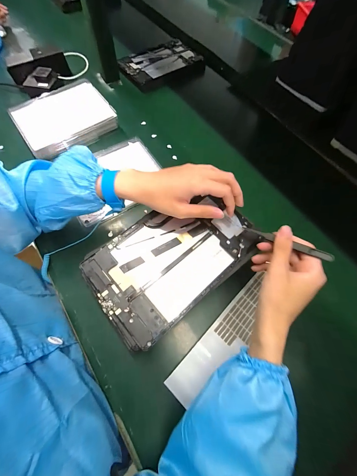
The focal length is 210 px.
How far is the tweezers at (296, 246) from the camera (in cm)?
28.3
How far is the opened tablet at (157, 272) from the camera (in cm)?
31.6
